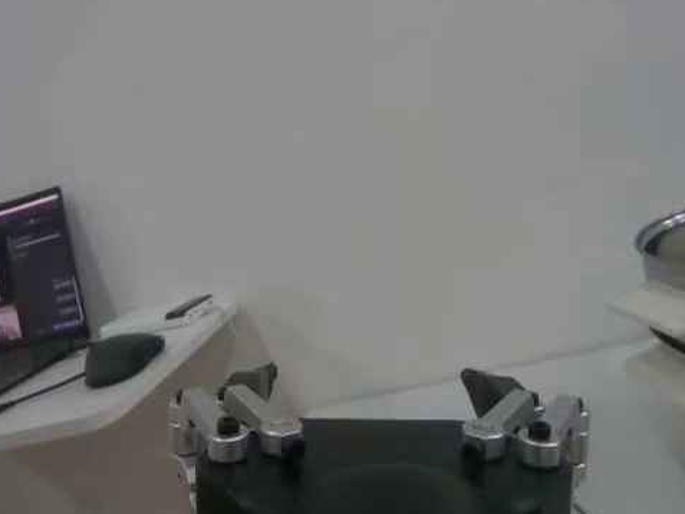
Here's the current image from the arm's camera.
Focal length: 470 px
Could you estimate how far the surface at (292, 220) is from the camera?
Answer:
728mm.
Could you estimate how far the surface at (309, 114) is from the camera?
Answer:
694mm.
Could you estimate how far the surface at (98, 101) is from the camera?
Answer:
749mm.
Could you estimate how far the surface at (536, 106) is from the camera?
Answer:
639mm.
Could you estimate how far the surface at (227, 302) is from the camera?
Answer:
757mm.
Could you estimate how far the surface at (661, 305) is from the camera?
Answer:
339mm.
